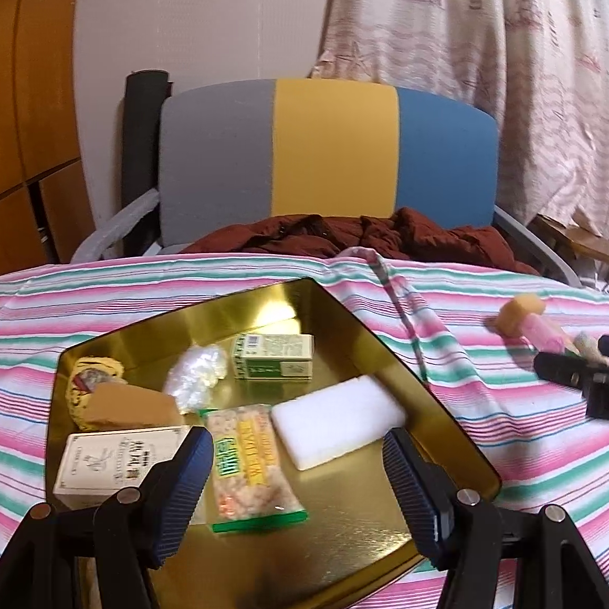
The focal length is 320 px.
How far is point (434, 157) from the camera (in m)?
0.817
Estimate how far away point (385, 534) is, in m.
0.191
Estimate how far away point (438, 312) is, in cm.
39.3
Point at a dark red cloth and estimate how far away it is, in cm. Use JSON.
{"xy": [405, 234], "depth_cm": 74.3}
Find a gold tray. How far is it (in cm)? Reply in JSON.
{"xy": [230, 592], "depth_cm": 15.9}
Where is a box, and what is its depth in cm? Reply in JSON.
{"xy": [259, 355], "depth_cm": 27.9}
